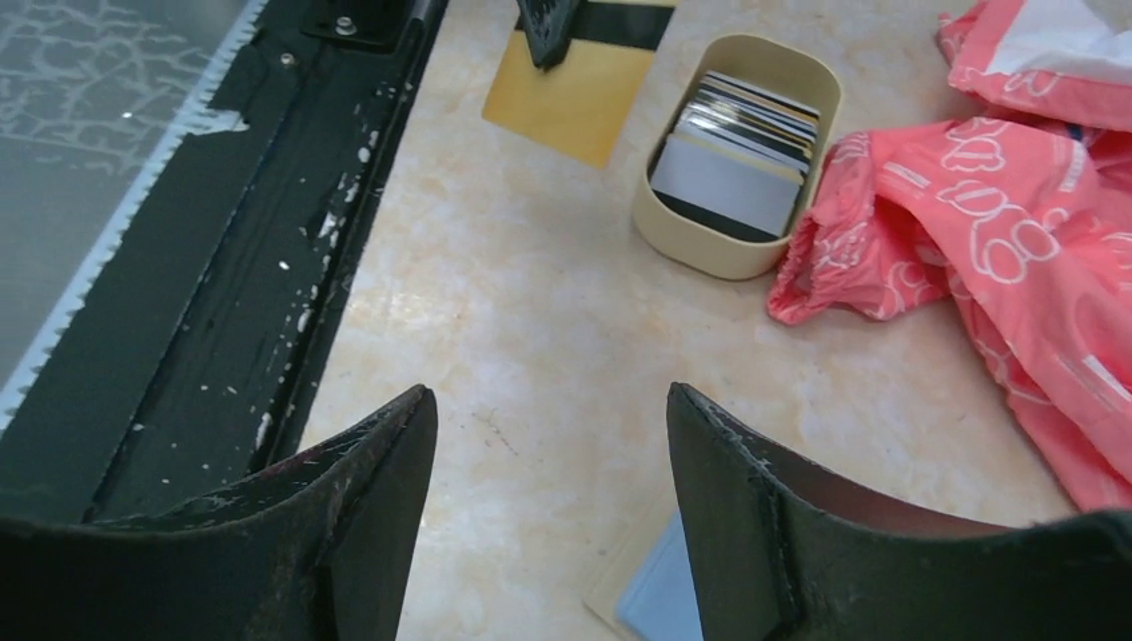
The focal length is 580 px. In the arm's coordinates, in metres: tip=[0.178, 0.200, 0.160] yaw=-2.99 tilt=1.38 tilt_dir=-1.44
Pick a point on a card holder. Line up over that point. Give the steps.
Card holder: pixel (725, 247)
Where the gripper would land: (515, 518)
Error right in the image ≈ 0.111 m
Error up in the image ≈ 0.144 m
Image right, in the arm's axes = (cos(yaw), sin(yaw)) = (cos(-2.99), sin(-2.99)) = (-0.989, -0.151)
Image up, in the arm's axes = (-sin(yaw), cos(yaw)) = (0.151, -0.989)
Move = error right × image right + error up × image up = 0.111 × (-0.989, -0.151) + 0.144 × (0.151, -0.989) = (-0.088, -0.159) m
Target = tip + move = (0.178, 0.200) + (-0.088, -0.159) = (0.090, 0.041) m
Distance to move = √((-0.088)² + (-0.159)²) = 0.182 m
Lined up to begin with (within 0.02 m)? 0.182 ≥ 0.02, so no
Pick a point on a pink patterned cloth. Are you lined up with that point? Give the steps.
Pink patterned cloth: pixel (972, 210)
Where the gripper would land: (515, 518)
Error right in the image ≈ 0.240 m
Error up in the image ≈ 0.155 m
Image right, in the arm's axes = (cos(yaw), sin(yaw)) = (cos(-2.99), sin(-2.99)) = (-0.989, -0.151)
Image up, in the arm's axes = (-sin(yaw), cos(yaw)) = (0.151, -0.989)
Move = error right × image right + error up × image up = 0.240 × (-0.989, -0.151) + 0.155 × (0.151, -0.989) = (-0.214, -0.190) m
Target = tip + move = (0.178, 0.200) + (-0.214, -0.190) = (-0.036, 0.010) m
Distance to move = √((-0.214)² + (-0.190)²) = 0.286 m
Lined up (within 0.02 m)? 0.286 ≥ 0.02, so no
